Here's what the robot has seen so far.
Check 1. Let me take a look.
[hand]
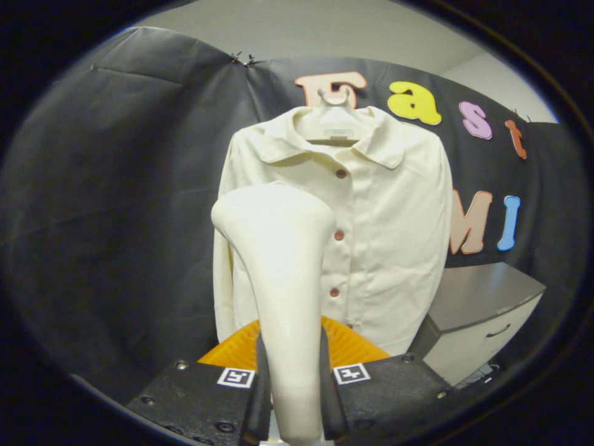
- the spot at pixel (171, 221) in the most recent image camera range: 511 mm
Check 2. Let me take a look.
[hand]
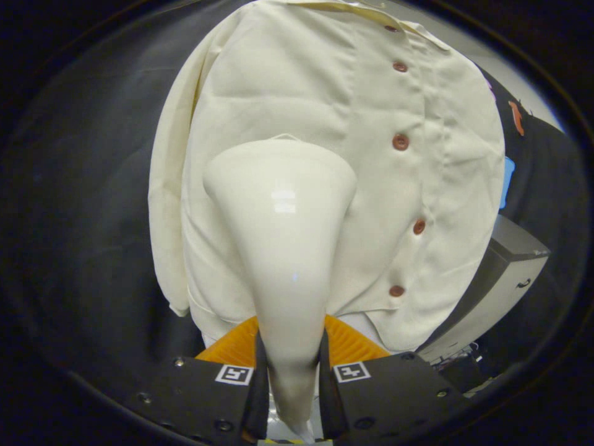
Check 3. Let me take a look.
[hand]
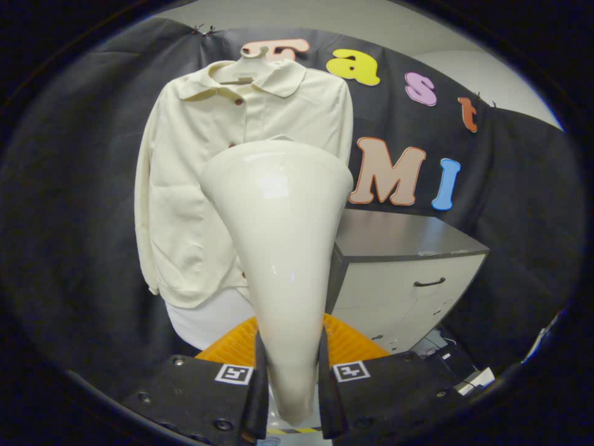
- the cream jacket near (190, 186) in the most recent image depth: 301 mm
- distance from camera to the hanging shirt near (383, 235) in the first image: 270 mm
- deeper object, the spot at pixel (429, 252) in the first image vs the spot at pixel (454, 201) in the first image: the spot at pixel (454, 201) in the first image
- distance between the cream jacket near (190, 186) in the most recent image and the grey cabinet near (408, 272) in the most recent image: 464 mm
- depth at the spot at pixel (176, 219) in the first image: 518 mm
